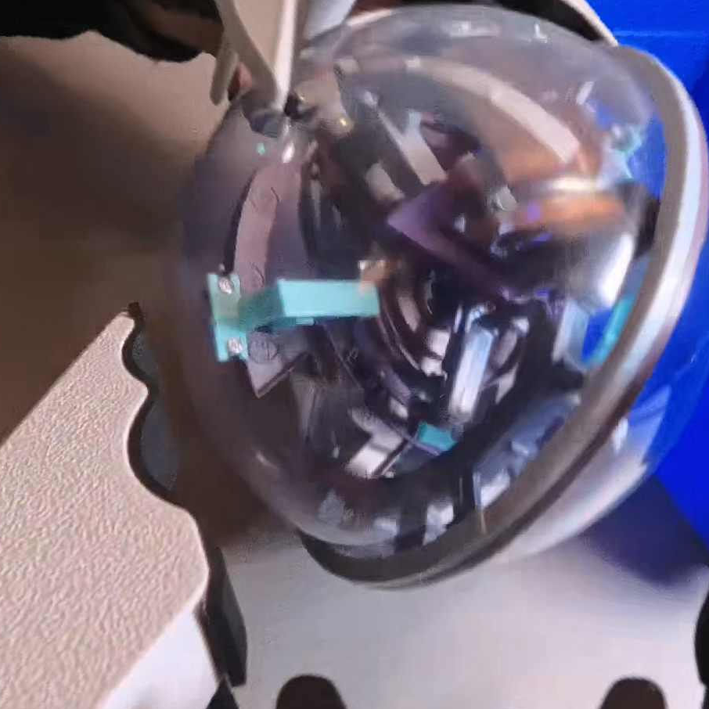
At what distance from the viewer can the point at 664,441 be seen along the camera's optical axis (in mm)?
134

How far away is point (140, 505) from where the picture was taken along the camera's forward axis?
0.086m

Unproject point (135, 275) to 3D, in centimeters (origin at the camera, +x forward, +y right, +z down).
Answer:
(29.0, -8.7, -3.3)

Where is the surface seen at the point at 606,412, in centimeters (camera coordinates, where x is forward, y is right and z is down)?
(10.1, 4.3, 1.0)

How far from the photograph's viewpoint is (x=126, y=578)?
0.251ft

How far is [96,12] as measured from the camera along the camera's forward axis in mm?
291

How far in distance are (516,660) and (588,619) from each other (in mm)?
32

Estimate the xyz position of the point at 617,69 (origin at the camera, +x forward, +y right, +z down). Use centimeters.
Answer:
(12.9, 5.9, -6.3)

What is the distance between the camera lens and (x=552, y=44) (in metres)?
0.133

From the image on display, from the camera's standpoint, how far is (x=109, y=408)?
104mm

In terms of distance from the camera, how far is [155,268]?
0.964 feet

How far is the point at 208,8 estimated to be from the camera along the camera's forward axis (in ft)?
0.850

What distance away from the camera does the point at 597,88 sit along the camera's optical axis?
0.125 meters
